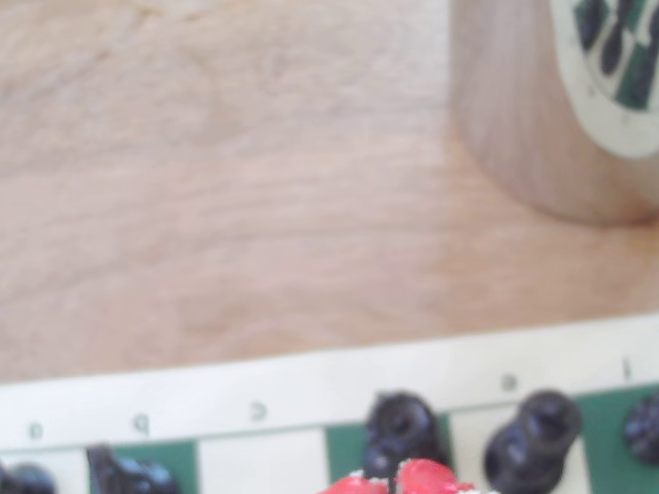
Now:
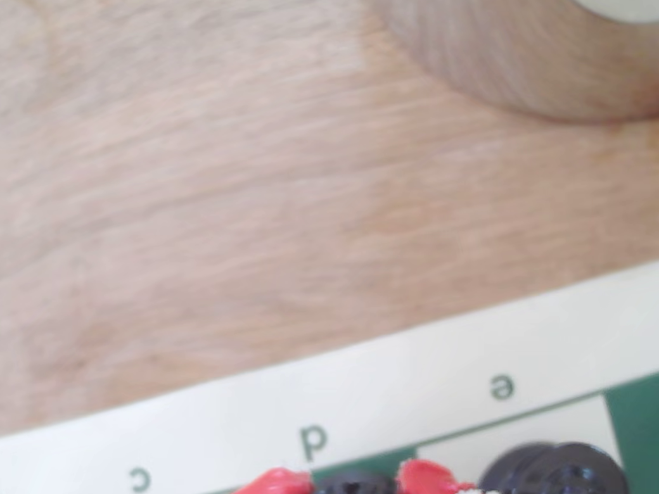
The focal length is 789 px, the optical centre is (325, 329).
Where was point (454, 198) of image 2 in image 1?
[492, 259]
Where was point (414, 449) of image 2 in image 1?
[447, 414]
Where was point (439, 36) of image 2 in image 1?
[500, 151]
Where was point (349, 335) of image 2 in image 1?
[414, 336]
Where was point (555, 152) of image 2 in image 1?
[563, 239]
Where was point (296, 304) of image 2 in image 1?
[381, 311]
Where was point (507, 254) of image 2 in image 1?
[522, 300]
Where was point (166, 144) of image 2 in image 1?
[302, 191]
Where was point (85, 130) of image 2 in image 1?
[241, 168]
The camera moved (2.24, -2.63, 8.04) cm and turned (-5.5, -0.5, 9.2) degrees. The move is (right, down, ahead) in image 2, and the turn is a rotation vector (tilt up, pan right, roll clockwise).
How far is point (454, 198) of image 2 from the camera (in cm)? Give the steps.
Same point in image 1: (492, 259)
Lens distortion: small
With the camera's turn undone = (492, 259) rotated by (5.5, 0.5, -9.2) degrees = (482, 155)
Disparity in y = 155 − 198 = -43 px
Pixels from centre = 155 − 329 = -174 px
Depth = (focal length × move down − pixels from centre × move ahead) / disparity = (789 × (-2.63) − (-174) × 8.04) / (-43) = (-2075.07 − (-1398.96)) / (-43) = -676.11 / (-43) = 15.7 cm
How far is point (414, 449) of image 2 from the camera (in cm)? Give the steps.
Same point in image 1: (447, 414)
Lens distortion: small
With the camera's turn undone = (447, 414) rotated by (5.5, 0.5, -9.2) degrees = (459, 317)
Disparity in y = 317 − 449 = -132 px
Pixels from centre = 317 − 329 = -12 px
Depth = (focal length × move down − pixels from centre × move ahead) / disparity = (789 × (-2.63) − (-12) × 8.04) / (-132) = (-2075.07 − (-96.48)) / (-132) = -1978.59 / (-132) = 15.0 cm
